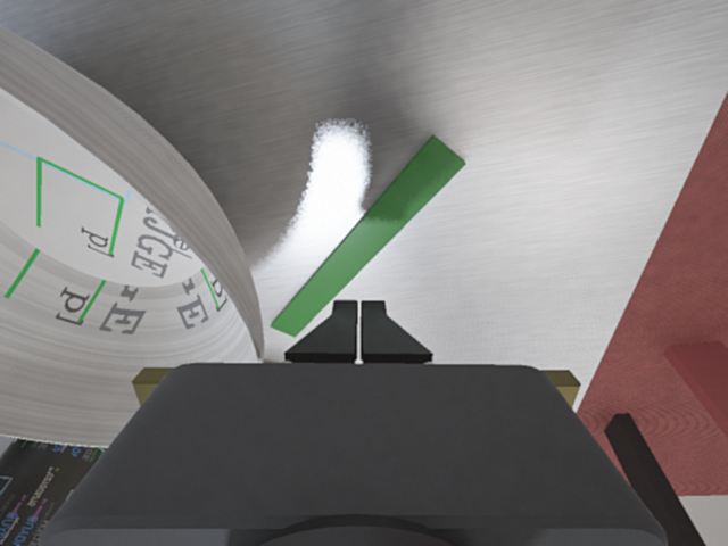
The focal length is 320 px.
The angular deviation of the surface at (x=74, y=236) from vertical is 90°.
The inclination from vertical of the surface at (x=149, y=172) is 12°.
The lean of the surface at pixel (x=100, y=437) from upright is 11°.
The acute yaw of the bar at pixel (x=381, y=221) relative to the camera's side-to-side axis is 54°.
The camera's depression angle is 48°.
